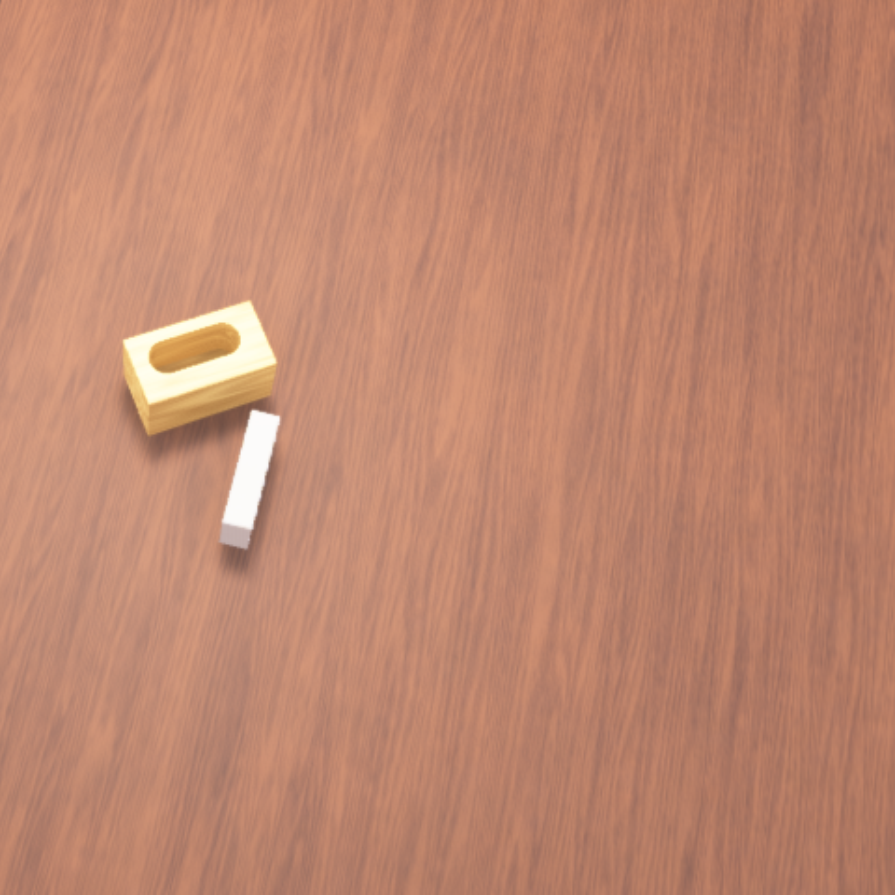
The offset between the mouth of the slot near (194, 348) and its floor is 3.2 cm.
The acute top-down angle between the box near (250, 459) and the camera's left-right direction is 79°.
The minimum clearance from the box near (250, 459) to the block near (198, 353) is 1.7 cm.
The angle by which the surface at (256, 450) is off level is 0°.
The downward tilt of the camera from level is 65°.
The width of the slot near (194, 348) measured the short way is 2.0 cm.
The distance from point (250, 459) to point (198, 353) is 7.9 cm.
